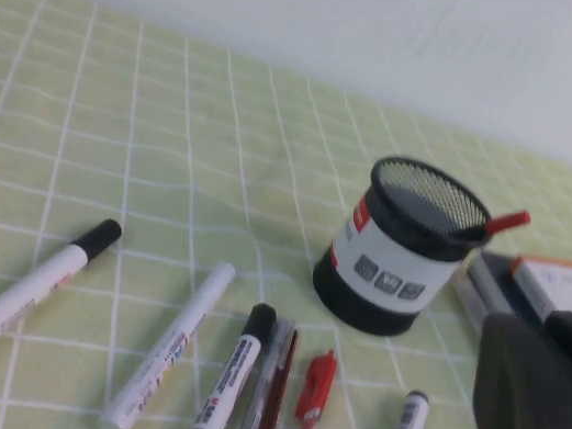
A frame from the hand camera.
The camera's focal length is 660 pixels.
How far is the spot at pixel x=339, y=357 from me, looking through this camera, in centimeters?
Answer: 42.9 cm.
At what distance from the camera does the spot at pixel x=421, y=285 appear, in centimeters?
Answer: 42.8 cm.
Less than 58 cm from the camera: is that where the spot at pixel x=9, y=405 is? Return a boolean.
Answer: True
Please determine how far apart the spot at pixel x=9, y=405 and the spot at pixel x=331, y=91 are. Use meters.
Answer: 0.543 m.
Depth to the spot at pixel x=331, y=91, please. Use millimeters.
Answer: 770 mm.
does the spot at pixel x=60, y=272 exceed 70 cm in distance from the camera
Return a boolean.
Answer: False
